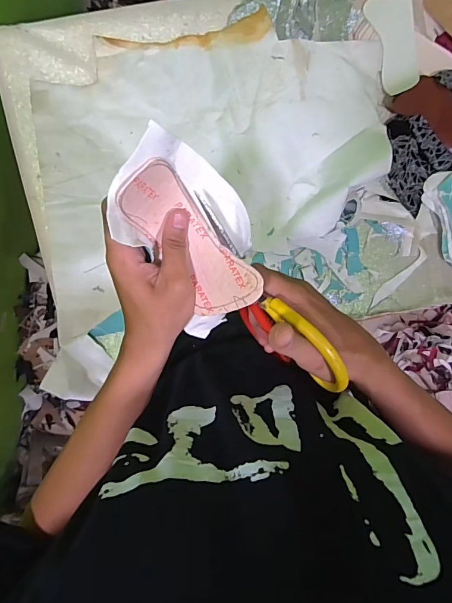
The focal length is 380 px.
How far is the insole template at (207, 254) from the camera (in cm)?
30.1
